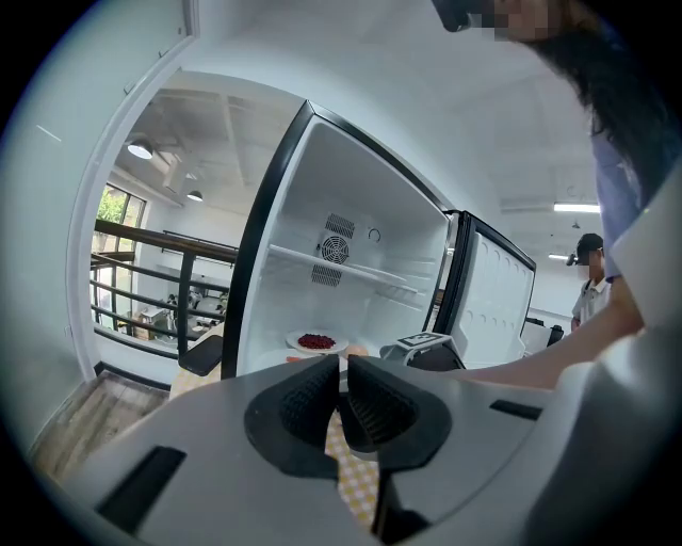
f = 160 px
Depth of point column 363, row 317 from the viewer?
530mm

Depth of point column 378, row 193 from the viewer?
333mm

Depth of point column 243, row 204 from the viewer?
4371mm

Depth of point column 362, row 290 from the viewer?
518mm

Depth of point column 246, row 199 from the viewer?
4374mm

Depth of point column 252, row 387 from the viewer?
59mm

Taking 80mm as the threshold, is point column 233, row 303 beyond it from the camera?
Yes

How far off is point column 233, row 303 from point column 363, row 317?
429mm

